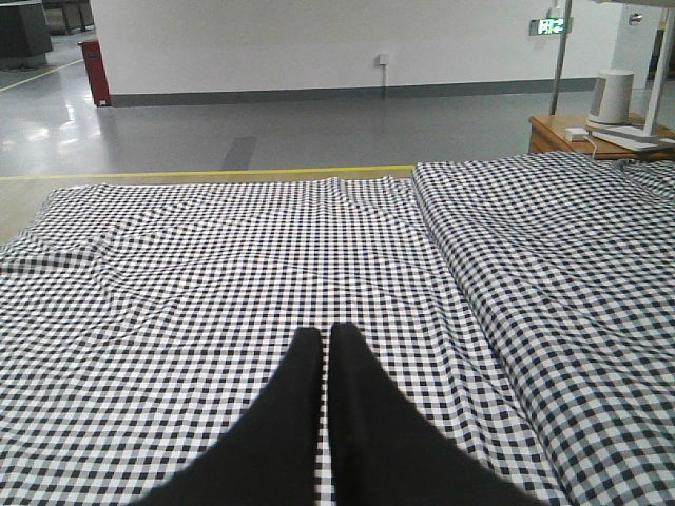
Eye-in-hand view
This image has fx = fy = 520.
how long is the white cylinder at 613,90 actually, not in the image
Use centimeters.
about 18 centimetres
